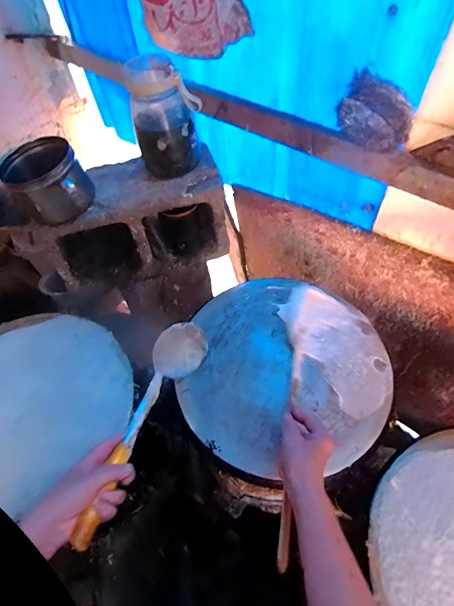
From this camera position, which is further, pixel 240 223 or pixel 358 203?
pixel 240 223

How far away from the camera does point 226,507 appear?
0.976m

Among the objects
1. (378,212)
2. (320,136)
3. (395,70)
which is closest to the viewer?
(395,70)

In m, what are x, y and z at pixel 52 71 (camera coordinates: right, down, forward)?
(-0.496, -0.656, 1.024)

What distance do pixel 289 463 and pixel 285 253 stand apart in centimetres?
64.0

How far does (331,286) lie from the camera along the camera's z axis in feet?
3.120

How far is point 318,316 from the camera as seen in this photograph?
673 millimetres

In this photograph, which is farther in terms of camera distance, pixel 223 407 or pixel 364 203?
pixel 364 203

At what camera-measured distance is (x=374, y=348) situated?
2.173ft

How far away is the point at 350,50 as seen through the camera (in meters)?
0.561

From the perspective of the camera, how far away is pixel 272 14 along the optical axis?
60.5cm

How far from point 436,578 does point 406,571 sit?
0.118ft

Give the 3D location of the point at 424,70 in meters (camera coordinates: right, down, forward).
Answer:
(0.288, -0.338, 0.525)

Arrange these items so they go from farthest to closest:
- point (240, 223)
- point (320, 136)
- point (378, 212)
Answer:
1. point (240, 223)
2. point (378, 212)
3. point (320, 136)

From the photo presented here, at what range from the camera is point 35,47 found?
3.118 ft

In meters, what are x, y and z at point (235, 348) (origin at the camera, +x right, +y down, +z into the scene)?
(0.016, 0.082, 0.656)

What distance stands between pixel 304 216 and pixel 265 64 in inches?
12.54

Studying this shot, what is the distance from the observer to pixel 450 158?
1.769 feet

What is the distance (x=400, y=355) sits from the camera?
38.04 inches

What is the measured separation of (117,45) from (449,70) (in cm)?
72.8

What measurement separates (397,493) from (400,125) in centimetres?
55.5

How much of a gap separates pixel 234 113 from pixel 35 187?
402mm

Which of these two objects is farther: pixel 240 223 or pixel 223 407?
pixel 240 223
